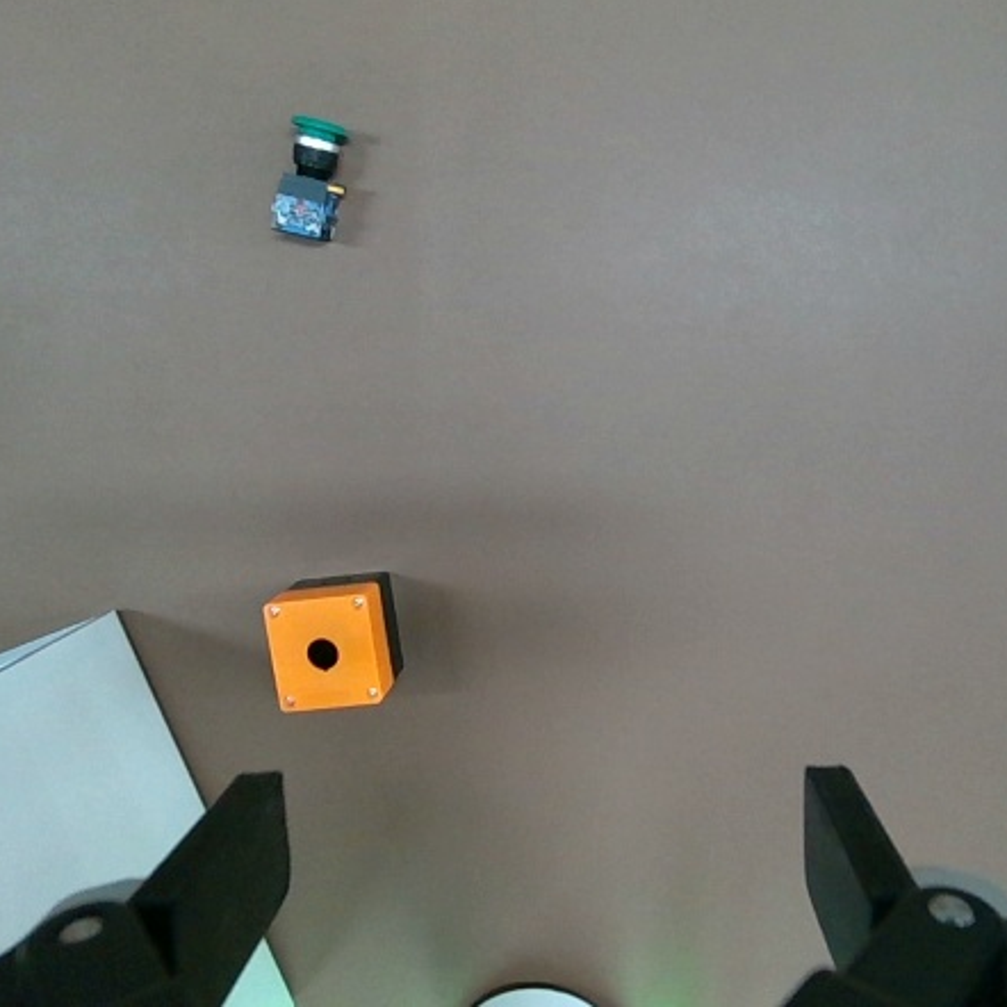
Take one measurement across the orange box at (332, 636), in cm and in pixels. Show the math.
Actual size: about 8.7 cm
Edge pixels: (327, 579), (340, 706)
Size in pixels = sqrt((340 - 327)^2 + (706 - 579)^2) = 128 px
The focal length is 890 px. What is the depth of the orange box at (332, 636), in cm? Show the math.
Depth = focal length * actual size / size in pixels = 890 * 8.7 / 128 = 60.5 cm
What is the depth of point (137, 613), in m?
0.658
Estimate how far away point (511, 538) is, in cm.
64.4
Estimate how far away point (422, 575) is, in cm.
64.9
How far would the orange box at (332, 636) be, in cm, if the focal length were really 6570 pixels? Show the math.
Depth = focal length * actual size / size in pixels = 6570 * 8.7 / 128 = 446.6 cm
